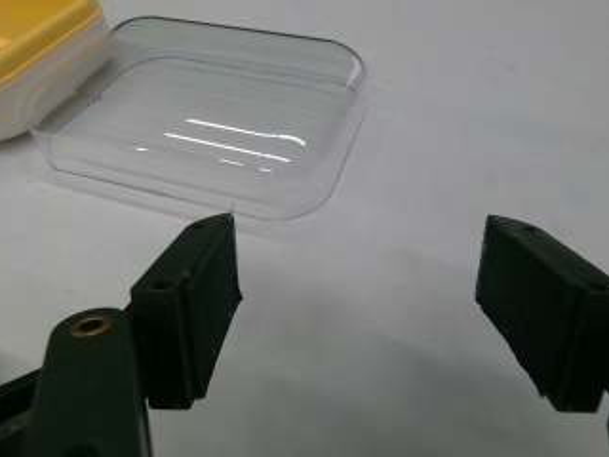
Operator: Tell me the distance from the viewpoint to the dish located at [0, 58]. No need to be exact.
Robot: ~17 centimetres
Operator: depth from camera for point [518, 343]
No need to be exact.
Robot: ~8 centimetres
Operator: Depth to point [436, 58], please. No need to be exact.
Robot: ~22 centimetres
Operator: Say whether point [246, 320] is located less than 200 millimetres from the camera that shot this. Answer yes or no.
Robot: Yes
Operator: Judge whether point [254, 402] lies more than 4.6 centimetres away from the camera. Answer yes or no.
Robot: Yes
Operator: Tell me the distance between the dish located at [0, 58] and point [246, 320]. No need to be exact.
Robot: ~14 centimetres
